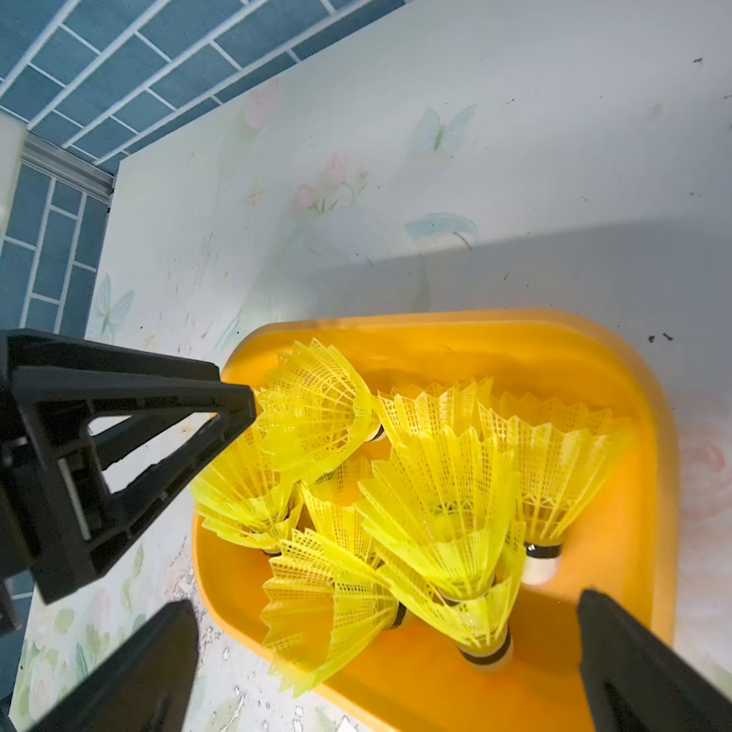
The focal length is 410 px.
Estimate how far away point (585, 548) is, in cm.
19.4
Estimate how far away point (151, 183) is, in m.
0.537
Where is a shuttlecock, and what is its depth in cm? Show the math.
Pixel: (315, 400)
Opposite edges: (265, 448), (354, 370)
Apparent span = sqrt((354 - 265)^2 + (448 - 370)^2) = 118 px
True span: about 6.2 cm
Depth = focal length * true span / apparent span = 410 * 6.2 / 118 = 21.5 cm
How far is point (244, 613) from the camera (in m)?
0.236
